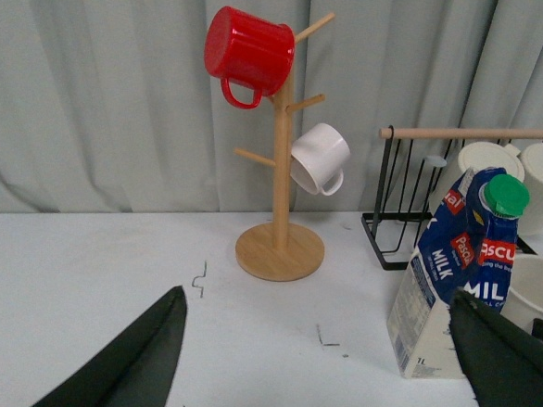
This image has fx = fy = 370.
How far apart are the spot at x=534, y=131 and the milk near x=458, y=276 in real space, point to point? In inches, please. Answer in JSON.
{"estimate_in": 12.4}
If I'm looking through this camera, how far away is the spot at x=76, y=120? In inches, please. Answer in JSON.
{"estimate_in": 20.3}
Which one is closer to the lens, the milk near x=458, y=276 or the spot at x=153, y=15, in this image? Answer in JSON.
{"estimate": "milk near x=458, y=276"}
